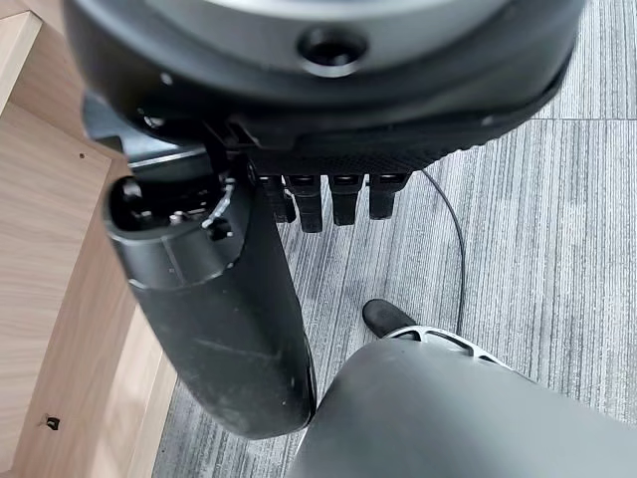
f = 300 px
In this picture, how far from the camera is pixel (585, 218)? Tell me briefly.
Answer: 53.2 cm, roughly.
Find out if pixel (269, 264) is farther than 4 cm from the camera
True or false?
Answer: True.
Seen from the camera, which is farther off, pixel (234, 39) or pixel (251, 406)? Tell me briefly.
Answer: My answer is pixel (251, 406).
